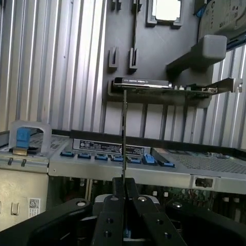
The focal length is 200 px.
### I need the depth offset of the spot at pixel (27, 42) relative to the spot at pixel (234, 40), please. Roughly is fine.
By about 7 centimetres.

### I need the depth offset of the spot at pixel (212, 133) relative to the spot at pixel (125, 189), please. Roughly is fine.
By about 28 centimetres.

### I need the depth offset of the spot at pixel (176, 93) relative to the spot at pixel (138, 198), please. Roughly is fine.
By about 24 centimetres.

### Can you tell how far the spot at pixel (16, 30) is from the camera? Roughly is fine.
I'd say 35 centimetres.

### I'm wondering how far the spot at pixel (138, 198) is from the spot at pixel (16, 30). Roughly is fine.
roughly 38 centimetres

